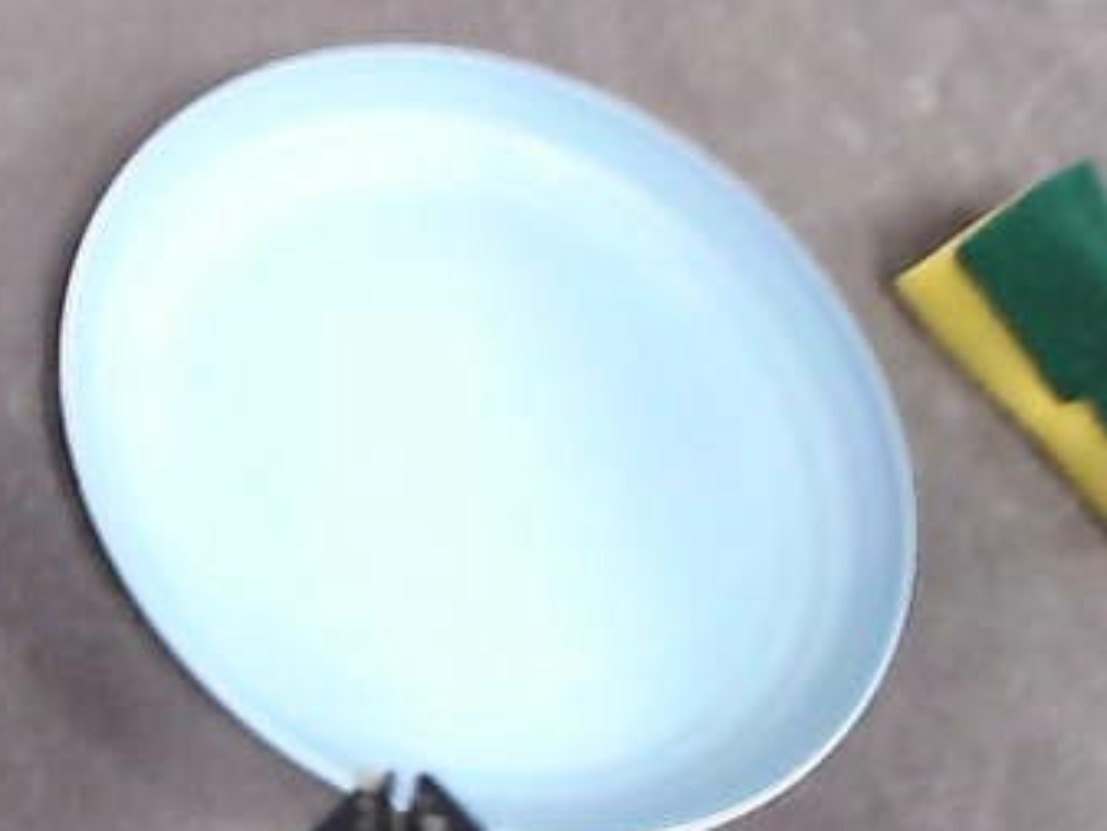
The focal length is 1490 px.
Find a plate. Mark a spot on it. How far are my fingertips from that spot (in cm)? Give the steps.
Where the fingertips would meet: at (398, 825), depth ≈ 13.3 cm
Plate: at (487, 448), depth ≈ 34.8 cm
Forward = object depth - fingertip depth = 34.8 - 13.3 = 21.5 cm
Right of the fingertips ≈ 2.1 cm
Down from the fingertips ≈ -4.5 cm
Distance = sqrt(forward^2 + right^2 + down^2) = sqrt(21.5^2 + 2.1^2 + (-4.5)^2) = 22.1 cm
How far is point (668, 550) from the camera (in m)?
0.353
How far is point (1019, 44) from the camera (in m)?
0.495
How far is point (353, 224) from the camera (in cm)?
36.2
